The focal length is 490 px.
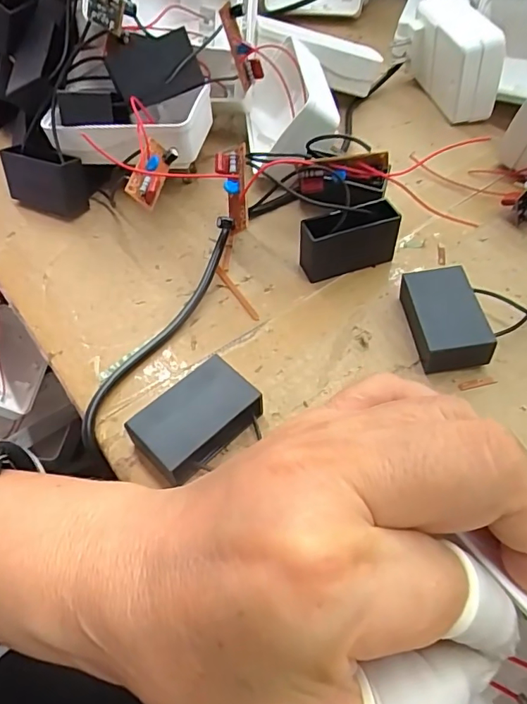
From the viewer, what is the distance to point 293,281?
25.8 cm

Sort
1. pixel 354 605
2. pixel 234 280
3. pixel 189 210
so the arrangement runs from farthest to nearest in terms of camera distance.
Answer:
pixel 189 210 > pixel 234 280 > pixel 354 605

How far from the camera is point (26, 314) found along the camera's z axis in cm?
24.9

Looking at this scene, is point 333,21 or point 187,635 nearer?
point 187,635

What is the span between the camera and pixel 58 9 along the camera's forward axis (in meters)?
0.302

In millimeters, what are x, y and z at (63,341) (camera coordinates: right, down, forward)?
(-96, -5, 237)

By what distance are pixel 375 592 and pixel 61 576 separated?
0.087 metres

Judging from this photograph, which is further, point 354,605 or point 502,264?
point 502,264

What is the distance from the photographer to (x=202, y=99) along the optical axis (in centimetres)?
28.1

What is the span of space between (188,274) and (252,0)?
0.664ft

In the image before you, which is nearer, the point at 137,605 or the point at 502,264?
the point at 137,605

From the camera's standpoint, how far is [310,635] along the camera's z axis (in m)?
0.093

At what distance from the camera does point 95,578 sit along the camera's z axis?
5.04 inches

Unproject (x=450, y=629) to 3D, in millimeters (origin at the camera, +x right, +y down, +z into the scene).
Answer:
(39, 59, 104)

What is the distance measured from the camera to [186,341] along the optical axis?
23.7 cm

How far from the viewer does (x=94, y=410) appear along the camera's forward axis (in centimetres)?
21.3

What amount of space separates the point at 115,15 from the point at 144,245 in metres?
0.112

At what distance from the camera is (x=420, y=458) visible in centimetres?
10.4

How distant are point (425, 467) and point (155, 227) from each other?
22.9 cm

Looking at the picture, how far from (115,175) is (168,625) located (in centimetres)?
26.4

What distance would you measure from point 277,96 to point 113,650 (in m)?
0.332

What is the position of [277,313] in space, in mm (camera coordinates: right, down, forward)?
(7, -19, 245)

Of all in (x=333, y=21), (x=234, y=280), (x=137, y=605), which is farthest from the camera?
(x=333, y=21)
